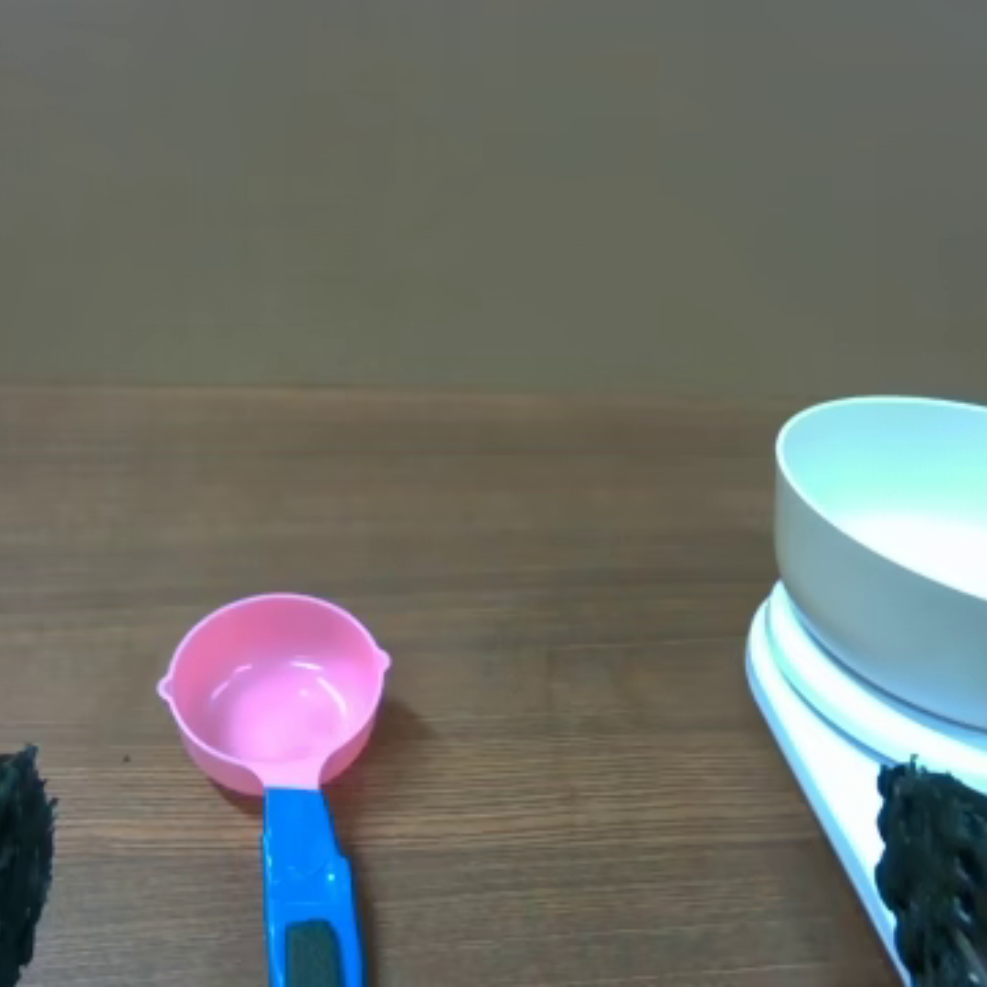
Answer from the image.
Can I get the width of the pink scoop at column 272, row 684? 7.6cm
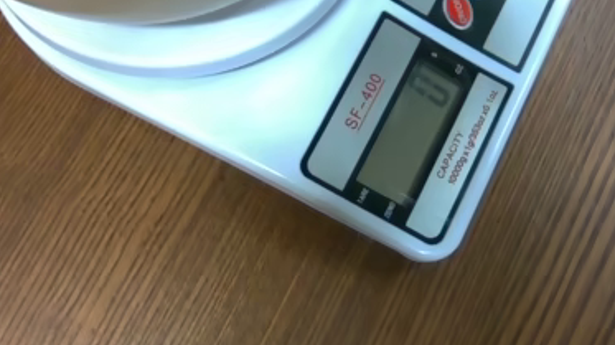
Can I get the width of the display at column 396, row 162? 2.1cm
